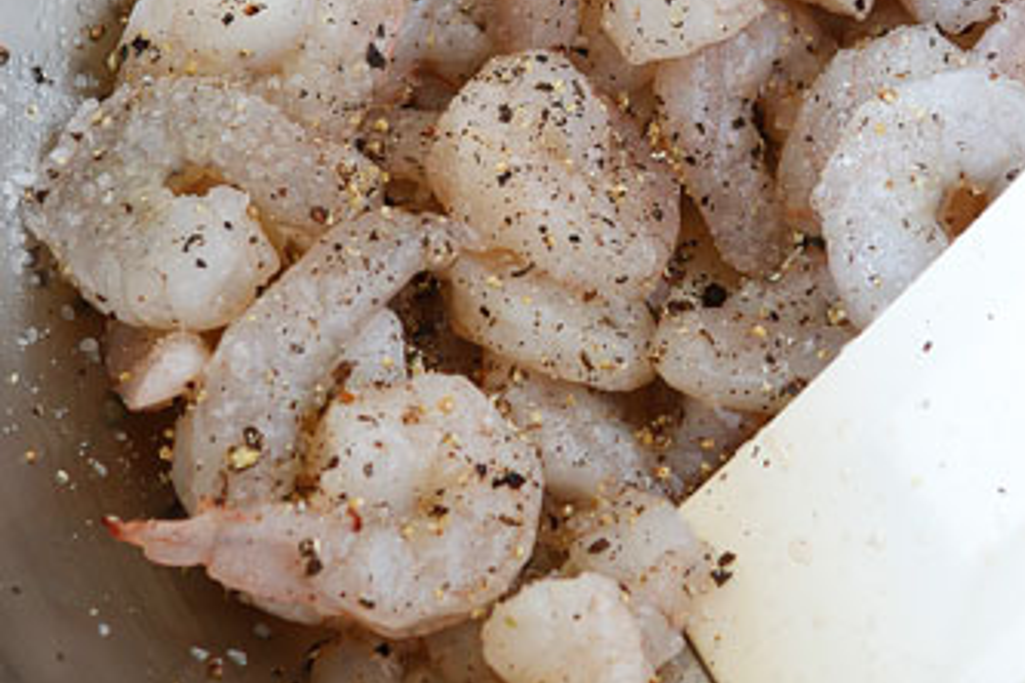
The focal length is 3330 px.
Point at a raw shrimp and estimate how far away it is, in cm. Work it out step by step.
Position in the image: (377, 515)
Edges: (149, 558), (537, 469)
Apparent size = √((537 - 149)² + (558 - 469)²) = 398 px
Actual size ≈ 5.3 cm
Distance = focal length · actual size / apparent size = 3330 · 5.3 / 398 = 44.3 cm
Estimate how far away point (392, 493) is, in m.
0.45
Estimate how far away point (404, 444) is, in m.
0.45
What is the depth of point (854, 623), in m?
0.45
